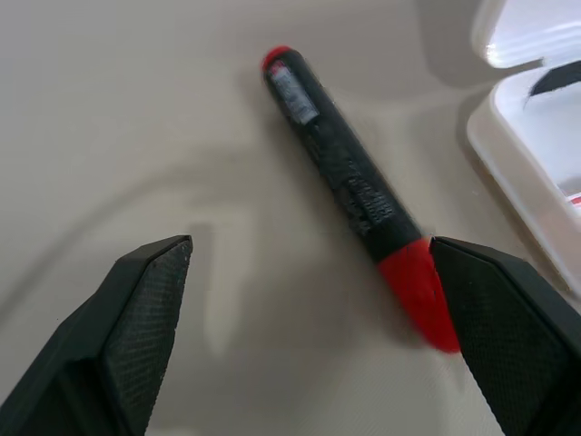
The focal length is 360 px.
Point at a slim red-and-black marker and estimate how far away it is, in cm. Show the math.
Location: (394, 242)
Opposite edges: (346, 213), (387, 185)
Apparent size = √((387 − 346)² + (213 − 185)²) = 50 px
Real size ≈ 1.6 cm
Depth = focal length × real size ÷ apparent size = 360 × 1.6 ÷ 50 = 11.5 cm
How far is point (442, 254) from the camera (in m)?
0.093
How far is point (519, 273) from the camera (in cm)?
7.1
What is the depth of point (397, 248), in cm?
10.9
